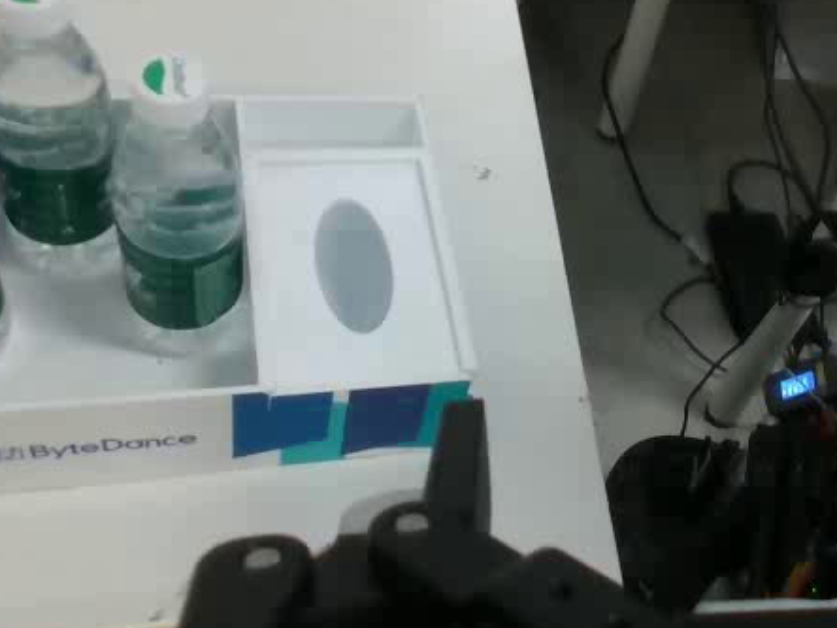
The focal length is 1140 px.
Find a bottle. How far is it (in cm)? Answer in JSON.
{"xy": [178, 210], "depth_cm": 53.7}
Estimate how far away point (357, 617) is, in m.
0.128
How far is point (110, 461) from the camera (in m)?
0.571
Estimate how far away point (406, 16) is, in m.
0.863
